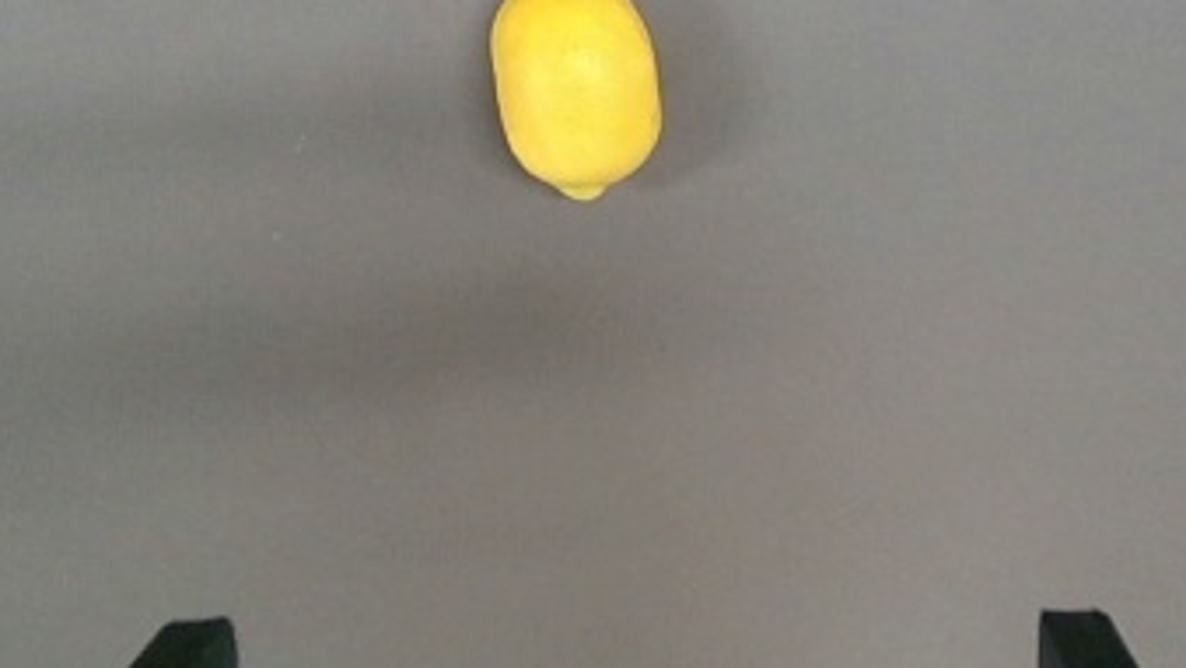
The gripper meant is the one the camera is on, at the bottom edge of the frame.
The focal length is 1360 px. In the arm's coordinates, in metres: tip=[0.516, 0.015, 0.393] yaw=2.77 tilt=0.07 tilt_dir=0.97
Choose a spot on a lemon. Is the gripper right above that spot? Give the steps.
Lemon: at (575, 68)
Where the gripper would land: (708, 113)
Offset right in the picture ≈ -0.047 m
Offset up in the picture ≈ 0.027 m
Picture right, in the arm's axes = (cos(yaw), sin(yaw)) = (cos(2.77), sin(2.77)) = (-0.932, 0.363)
Picture up, in the arm's axes = (-sin(yaw), cos(yaw)) = (-0.363, -0.932)
Move = offset right × picture right + offset up × picture up = -0.047 × (-0.932, 0.363) + 0.027 × (-0.363, -0.932) = (0.034, -0.042) m
New position = tip + move = (0.516, 0.015) + (0.034, -0.042) = (0.550, -0.027) m
Distance to move = √(0.034² + (-0.042)²) = 0.054 m
Lined up (within 0.02 m)? 0.054 ≥ 0.02, so no
